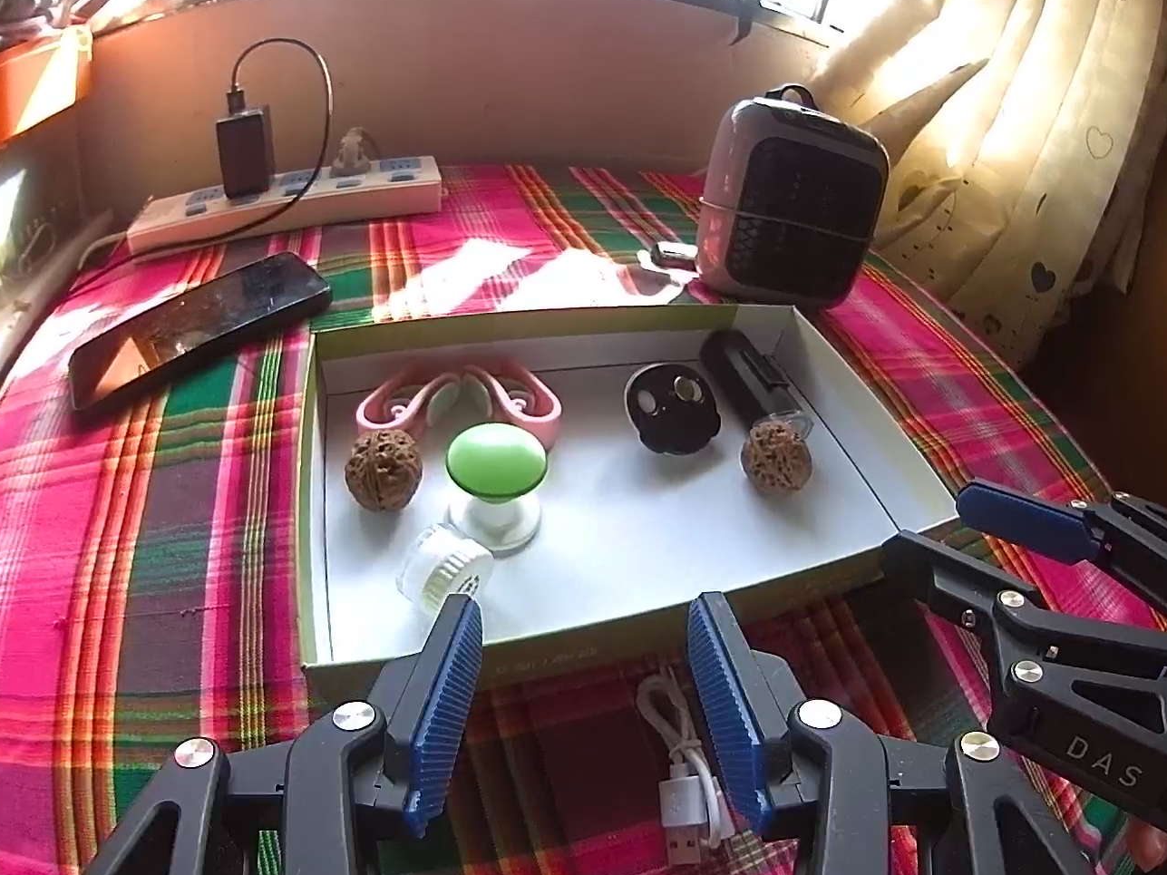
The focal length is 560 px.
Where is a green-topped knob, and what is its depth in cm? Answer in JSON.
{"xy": [494, 460], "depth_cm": 17.8}
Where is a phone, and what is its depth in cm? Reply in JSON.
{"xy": [141, 354], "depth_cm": 22.0}
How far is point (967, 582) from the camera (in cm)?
12.4
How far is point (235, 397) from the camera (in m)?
0.224
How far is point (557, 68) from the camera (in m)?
0.448
